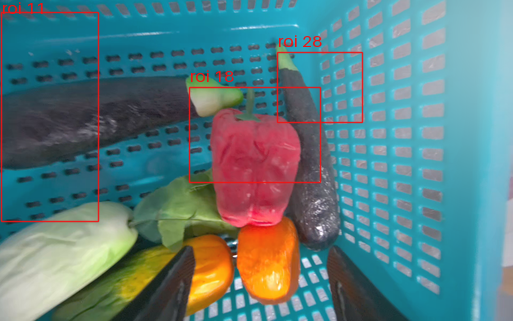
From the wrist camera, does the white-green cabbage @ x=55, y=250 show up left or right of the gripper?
Left.

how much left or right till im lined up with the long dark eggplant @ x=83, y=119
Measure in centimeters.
Left 9.9 cm.

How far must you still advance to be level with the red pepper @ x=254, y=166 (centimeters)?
2.8 cm.

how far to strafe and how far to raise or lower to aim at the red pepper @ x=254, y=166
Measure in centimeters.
Left 0.2 cm; up 3.6 cm.

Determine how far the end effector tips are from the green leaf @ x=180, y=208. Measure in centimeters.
6.5 cm.

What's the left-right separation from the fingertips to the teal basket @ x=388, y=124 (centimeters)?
Right 8.0 cm.

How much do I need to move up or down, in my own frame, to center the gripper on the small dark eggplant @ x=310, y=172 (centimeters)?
Up 1.5 cm.

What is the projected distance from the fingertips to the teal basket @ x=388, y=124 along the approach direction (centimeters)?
4.3 cm.

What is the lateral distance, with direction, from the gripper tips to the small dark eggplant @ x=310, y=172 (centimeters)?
Right 4.1 cm.

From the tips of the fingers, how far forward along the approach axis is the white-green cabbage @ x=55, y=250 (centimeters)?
0.9 cm.

